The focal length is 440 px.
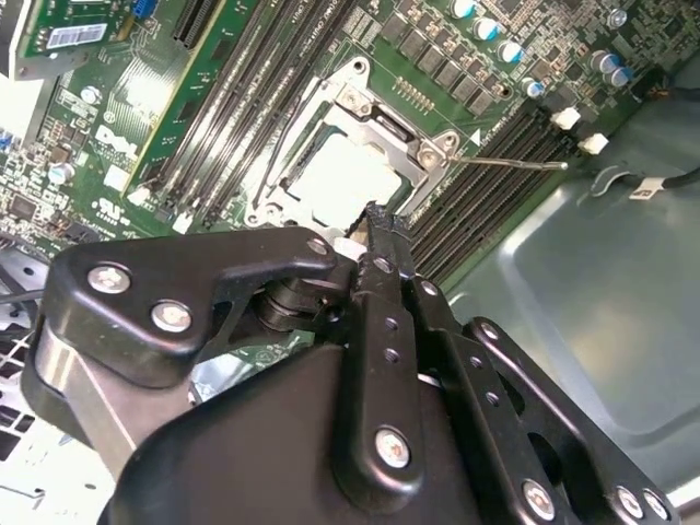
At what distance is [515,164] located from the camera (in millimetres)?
214

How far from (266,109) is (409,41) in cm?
7.0

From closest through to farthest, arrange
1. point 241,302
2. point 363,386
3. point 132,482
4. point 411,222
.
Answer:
point 132,482 → point 363,386 → point 241,302 → point 411,222

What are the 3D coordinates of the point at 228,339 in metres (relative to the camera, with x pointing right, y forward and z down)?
(-0.027, 0.097, 0.018)

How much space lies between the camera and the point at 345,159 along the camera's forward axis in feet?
0.68

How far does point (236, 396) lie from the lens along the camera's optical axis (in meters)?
0.07

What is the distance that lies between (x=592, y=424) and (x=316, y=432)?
6.9 centimetres

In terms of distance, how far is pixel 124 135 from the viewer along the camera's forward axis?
208mm

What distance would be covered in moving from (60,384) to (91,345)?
0.01 m

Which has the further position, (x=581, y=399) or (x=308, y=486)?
(x=581, y=399)

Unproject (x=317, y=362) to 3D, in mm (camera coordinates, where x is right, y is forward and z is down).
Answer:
(-6, 81, 19)

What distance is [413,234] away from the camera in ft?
0.77

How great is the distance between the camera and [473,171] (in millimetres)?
217

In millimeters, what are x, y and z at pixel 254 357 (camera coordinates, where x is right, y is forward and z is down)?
(-62, 286, 64)

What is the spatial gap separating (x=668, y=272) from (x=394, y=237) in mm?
104

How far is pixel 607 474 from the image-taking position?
0.08 meters

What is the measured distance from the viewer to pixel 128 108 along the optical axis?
0.20 metres

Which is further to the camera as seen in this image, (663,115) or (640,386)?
(663,115)

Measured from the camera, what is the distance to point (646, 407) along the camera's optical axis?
140 mm

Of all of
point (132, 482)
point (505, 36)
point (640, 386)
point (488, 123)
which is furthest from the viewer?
point (488, 123)

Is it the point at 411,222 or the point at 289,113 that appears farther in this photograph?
the point at 411,222

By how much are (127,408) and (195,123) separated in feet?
0.55

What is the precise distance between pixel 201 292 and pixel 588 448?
8.4cm
